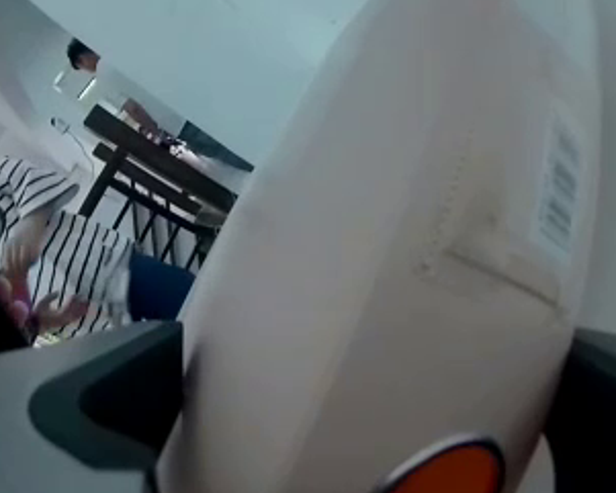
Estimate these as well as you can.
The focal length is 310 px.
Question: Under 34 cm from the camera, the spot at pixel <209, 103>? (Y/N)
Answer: N

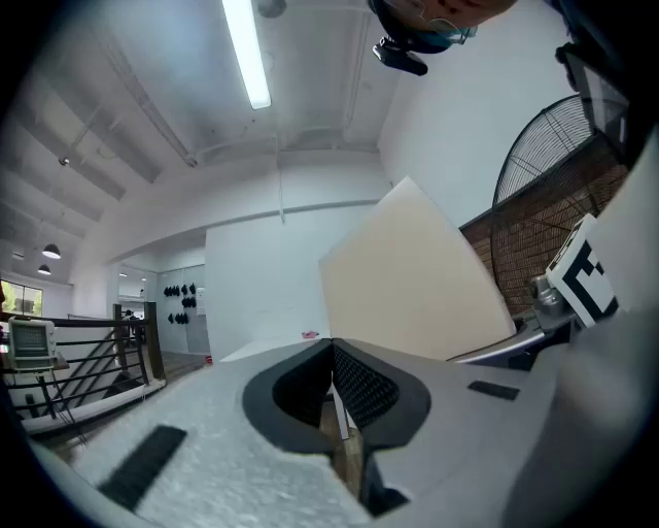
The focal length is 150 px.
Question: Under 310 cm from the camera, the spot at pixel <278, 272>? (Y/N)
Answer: Y

